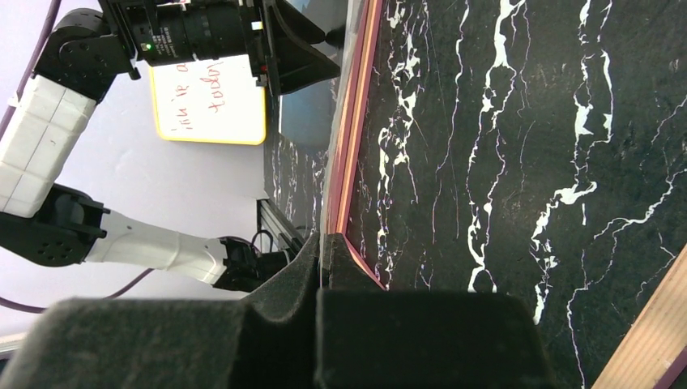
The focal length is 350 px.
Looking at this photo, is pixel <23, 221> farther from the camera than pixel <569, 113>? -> yes
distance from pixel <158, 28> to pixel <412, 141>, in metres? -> 0.276m
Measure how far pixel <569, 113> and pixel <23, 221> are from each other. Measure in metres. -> 0.545m
